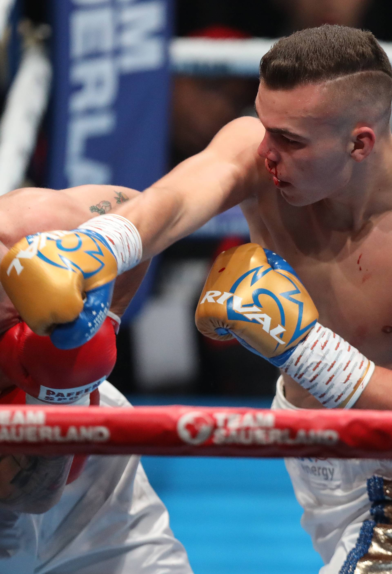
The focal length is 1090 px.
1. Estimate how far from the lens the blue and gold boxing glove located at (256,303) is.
138 cm
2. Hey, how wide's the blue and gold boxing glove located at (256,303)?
14 cm
